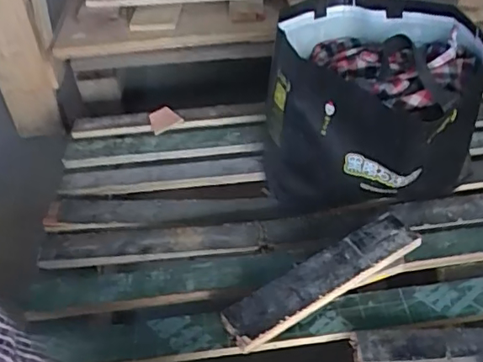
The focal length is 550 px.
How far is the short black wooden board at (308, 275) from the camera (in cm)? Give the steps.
Edge pixels: (232, 336), (407, 227)
Actual size ≈ 24.2 cm
Size in the image = √((407 − 232)² + (336 − 227)²) = 206 px
Depth = focal length × actual size / size in the image = 550 × 24.2 / 206 = 64.6 cm
